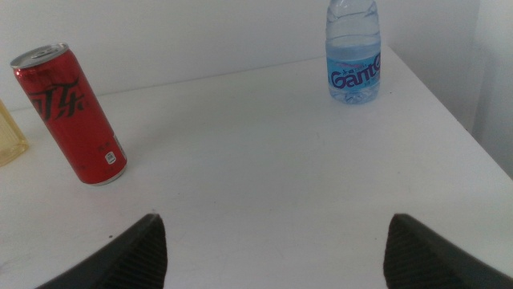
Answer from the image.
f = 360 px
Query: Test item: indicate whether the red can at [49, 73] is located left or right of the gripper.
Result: Left, judging by the image.
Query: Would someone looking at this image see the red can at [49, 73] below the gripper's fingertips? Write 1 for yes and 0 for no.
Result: 0.
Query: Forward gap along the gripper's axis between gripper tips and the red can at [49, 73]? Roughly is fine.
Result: 10 inches along the approach axis.
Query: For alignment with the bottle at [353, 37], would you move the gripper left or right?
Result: Right.
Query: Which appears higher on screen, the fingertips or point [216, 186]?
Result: In the image, point [216, 186] appears higher than the fingertips.
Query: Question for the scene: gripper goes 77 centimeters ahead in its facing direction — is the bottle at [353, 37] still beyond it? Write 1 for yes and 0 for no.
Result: 0
